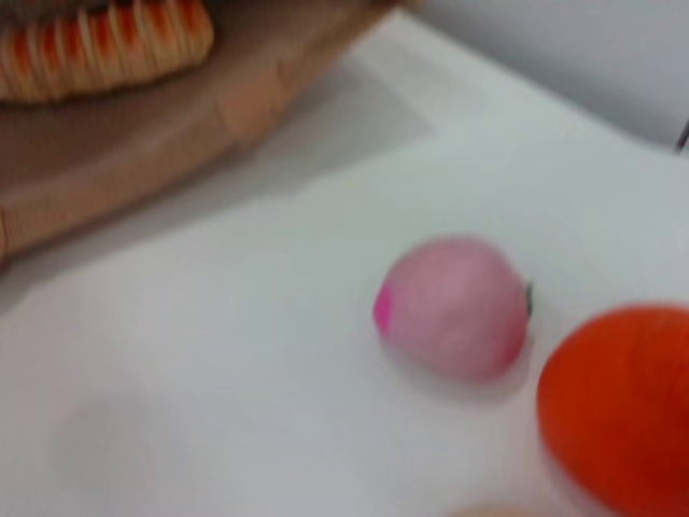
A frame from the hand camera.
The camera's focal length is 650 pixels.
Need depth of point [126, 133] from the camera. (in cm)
Somewhere near 38.9cm.

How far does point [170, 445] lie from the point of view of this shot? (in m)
About 0.267m from the camera.

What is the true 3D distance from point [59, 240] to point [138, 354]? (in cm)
roughly 9.0cm

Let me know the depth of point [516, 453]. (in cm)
The camera is 26.5cm from point [516, 453].

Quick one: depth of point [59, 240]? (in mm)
It's roughly 344mm from the lens.

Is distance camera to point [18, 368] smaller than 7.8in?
No

